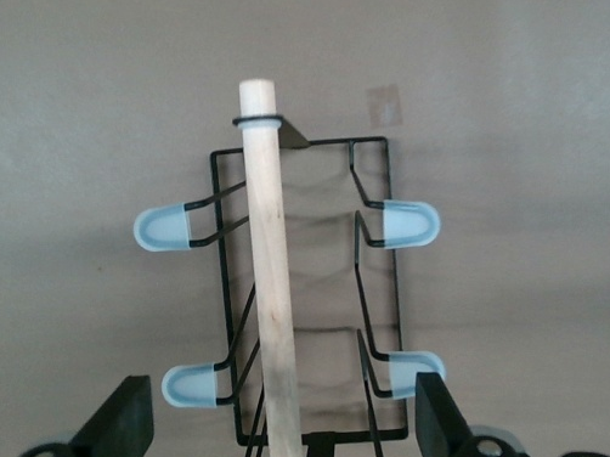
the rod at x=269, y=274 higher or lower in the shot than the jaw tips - higher
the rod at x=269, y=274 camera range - 178 mm
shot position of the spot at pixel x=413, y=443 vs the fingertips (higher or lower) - lower
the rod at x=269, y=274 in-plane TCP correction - 7 mm to the left, then 36 mm up
